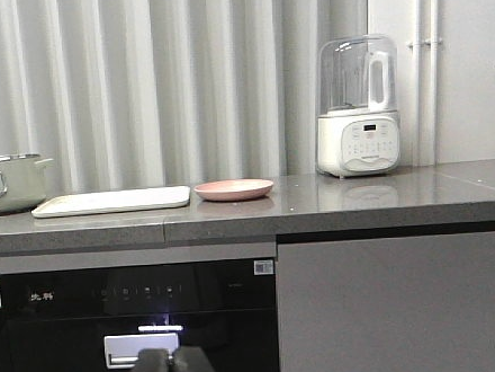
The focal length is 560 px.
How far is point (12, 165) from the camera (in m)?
1.383
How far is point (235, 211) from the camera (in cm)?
119.1
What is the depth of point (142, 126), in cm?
173.8
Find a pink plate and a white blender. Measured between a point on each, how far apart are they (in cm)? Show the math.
Pink plate: pixel (245, 193), depth ≈ 128.5 cm
White blender: pixel (358, 120), depth ≈ 146.2 cm
Offset in the image plane ≈ 37.7 cm
Depth offset = 146.2 - 128.5 = 17.7 cm
Distance = √(offset in the image plane² + depth offset²) = √(37.7² + 17.7²) = 41.6 cm
